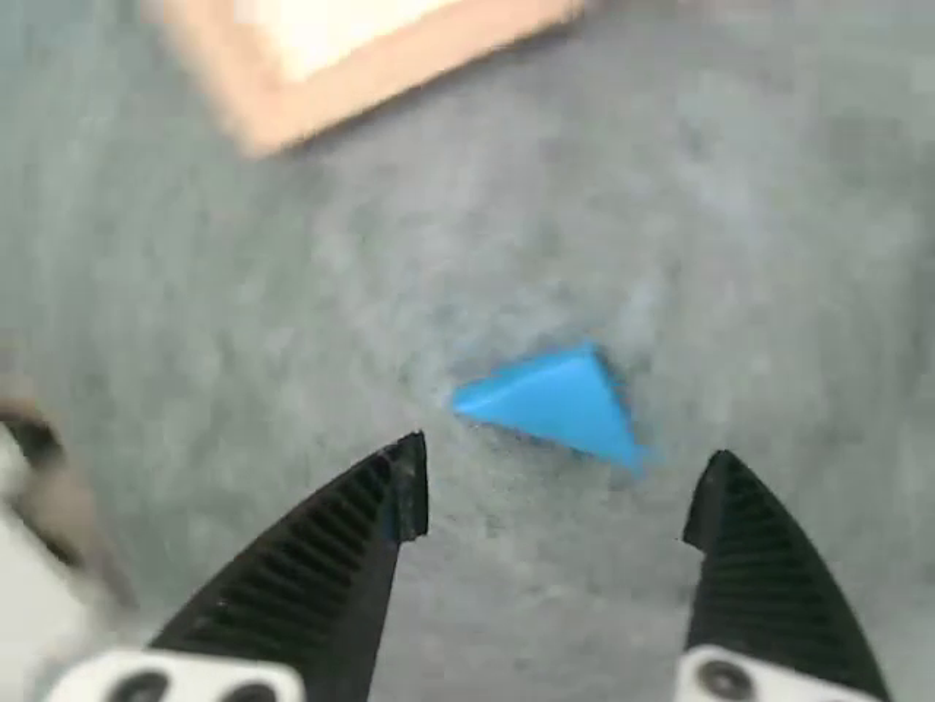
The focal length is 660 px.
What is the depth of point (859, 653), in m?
0.080
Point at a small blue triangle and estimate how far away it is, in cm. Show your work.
Position in the image: (563, 402)
Endpoints: (544, 439), (575, 346)
Span in pixels = √((575 - 544)² + (439 - 346)²) = 98 px
Physical span ≈ 2.3 cm
Distance from the camera = focal length × physical span / span in pixels = 660 × 2.3 / 98 = 15.5 cm
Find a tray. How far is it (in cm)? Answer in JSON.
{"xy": [383, 62], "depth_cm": 11.4}
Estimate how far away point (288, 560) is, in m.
0.092
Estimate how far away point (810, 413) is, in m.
0.151
